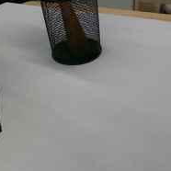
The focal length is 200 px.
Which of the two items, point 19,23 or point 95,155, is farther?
point 19,23

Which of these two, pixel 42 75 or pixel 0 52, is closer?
pixel 42 75

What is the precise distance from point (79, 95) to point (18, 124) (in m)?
0.079

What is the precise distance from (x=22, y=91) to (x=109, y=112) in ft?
0.388

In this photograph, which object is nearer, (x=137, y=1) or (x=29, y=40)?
(x=29, y=40)

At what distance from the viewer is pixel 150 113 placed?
0.708 ft

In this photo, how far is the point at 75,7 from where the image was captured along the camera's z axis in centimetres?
25.5

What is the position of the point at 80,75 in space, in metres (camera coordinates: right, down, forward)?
(-0.007, -0.014, 0.280)

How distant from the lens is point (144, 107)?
223 mm

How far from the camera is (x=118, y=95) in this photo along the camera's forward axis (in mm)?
241

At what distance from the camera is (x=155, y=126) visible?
7.95 inches

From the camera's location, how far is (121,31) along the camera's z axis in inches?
15.03

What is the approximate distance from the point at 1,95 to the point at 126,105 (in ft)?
0.526

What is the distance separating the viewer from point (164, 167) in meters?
0.168

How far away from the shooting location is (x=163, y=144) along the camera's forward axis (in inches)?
7.30

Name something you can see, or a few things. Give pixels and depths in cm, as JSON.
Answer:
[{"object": "cup", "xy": [73, 24], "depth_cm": 26.9}]

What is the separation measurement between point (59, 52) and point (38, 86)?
0.065 m

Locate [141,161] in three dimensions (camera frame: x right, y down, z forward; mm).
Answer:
(47, 64, 174)
